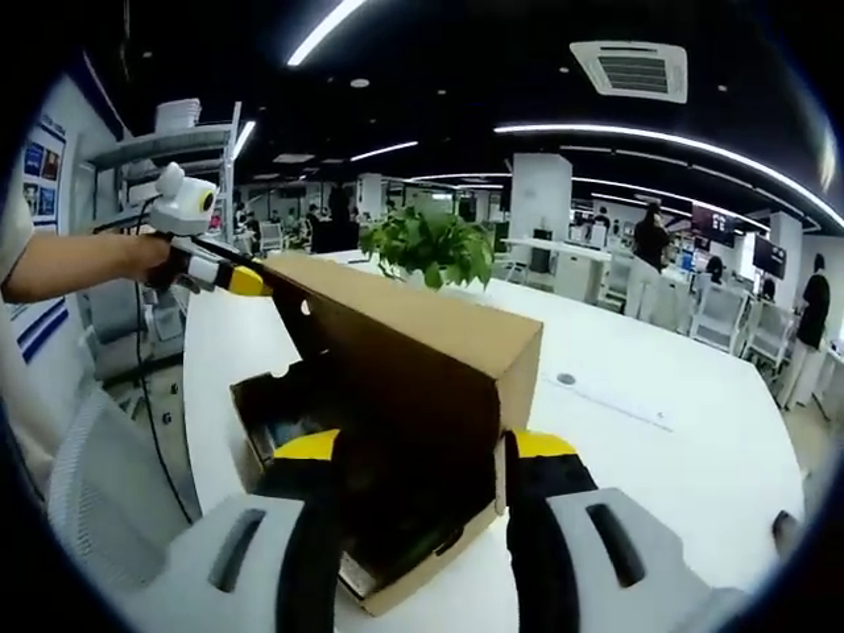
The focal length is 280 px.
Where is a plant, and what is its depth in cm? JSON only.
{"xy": [438, 244], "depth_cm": 67.1}
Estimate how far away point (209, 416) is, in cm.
32.2
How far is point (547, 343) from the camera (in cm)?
62.3
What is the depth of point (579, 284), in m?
2.79
